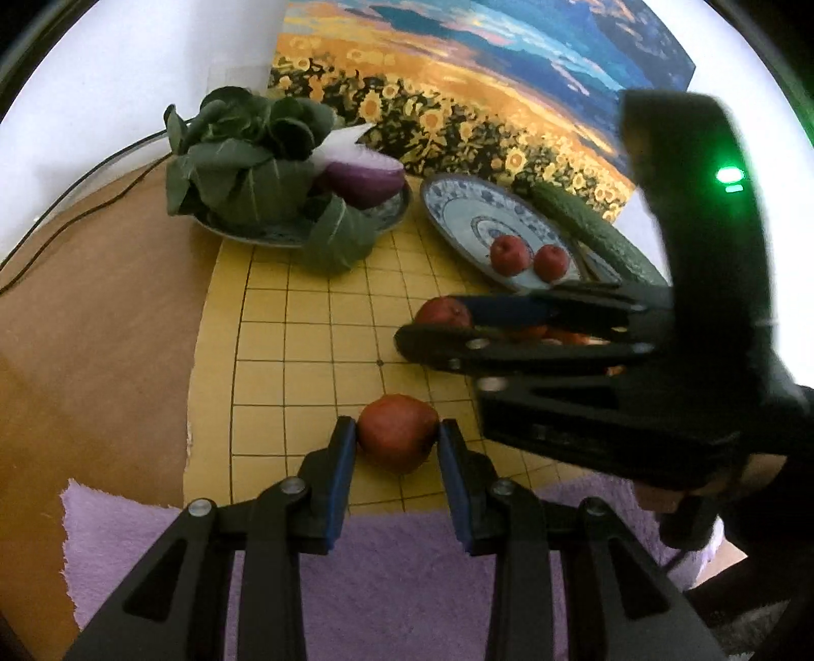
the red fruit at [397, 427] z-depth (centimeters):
11
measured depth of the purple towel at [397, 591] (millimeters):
94
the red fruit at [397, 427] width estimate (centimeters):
3
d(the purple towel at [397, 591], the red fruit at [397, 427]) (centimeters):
7
